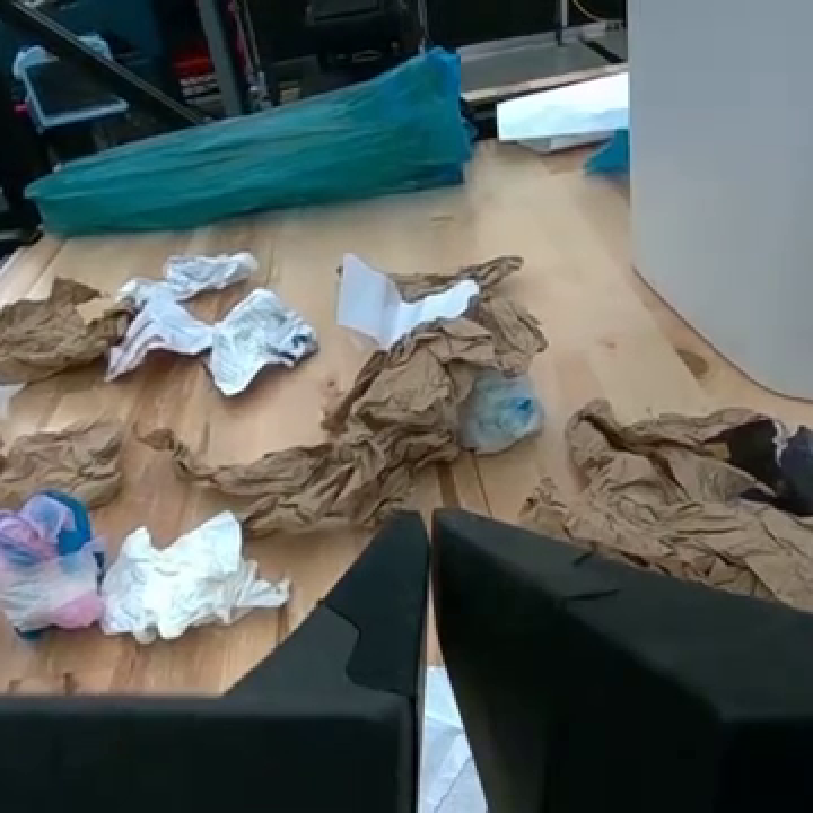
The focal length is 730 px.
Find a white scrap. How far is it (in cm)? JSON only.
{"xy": [184, 586], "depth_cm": 28.5}
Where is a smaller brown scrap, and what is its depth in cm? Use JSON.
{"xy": [68, 459], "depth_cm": 37.8}
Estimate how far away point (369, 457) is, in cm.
31.0
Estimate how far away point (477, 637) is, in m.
0.069
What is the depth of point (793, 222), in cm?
29.2
